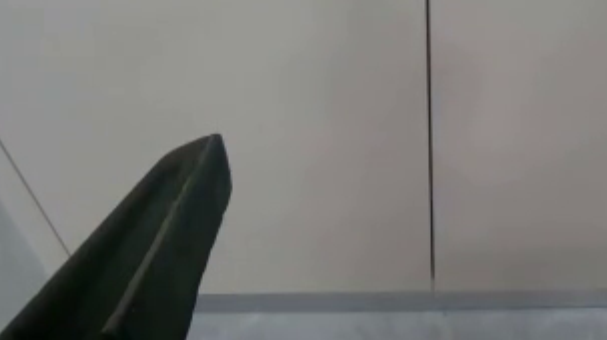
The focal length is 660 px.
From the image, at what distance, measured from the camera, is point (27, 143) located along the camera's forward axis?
25.80 inches

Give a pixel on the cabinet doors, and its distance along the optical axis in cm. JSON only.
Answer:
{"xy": [429, 37], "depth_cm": 51.0}

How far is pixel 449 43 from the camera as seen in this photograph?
20.11 inches

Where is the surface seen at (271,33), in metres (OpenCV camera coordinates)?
(-0.023, -0.109, 0.531)

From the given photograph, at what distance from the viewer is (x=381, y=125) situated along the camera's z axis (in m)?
0.580

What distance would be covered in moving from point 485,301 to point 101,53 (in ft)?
1.729

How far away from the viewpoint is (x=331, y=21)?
0.513 metres

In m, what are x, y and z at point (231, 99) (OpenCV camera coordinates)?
(-0.059, -0.062, 0.582)

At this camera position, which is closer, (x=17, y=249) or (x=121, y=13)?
(x=121, y=13)

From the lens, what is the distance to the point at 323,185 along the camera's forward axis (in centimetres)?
64.2

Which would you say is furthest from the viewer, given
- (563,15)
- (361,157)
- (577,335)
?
(577,335)

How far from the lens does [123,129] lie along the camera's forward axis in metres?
0.624

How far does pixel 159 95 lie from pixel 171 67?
3.5 cm

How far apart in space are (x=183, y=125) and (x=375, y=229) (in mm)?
216

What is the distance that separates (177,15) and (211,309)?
0.459 meters

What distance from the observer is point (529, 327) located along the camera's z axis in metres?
0.787

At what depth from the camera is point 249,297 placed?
0.855 metres

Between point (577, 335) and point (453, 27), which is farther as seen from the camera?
point (577, 335)
